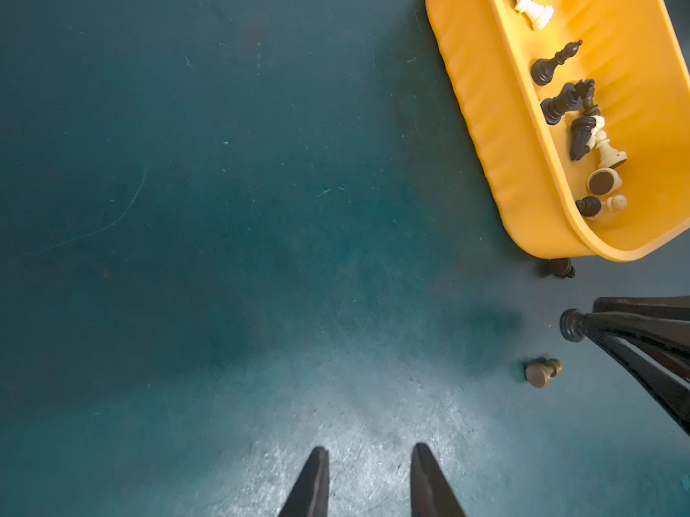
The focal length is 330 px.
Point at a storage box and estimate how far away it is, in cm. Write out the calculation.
Location: (478, 96)
Opposite edges: (474, 146), (688, 72)
Span in pixels = √((688 − 474)² + (146 − 72)²) = 226 px
Physical span ≈ 16.5 cm
Distance from the camera = focal length × physical span ÷ span in pixels = 330 × 16.5 ÷ 226 = 24.1 cm
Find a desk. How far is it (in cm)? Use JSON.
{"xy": [155, 251], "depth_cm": 16.6}
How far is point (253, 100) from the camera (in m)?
0.192
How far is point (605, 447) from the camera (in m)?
0.263
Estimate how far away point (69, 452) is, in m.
0.146
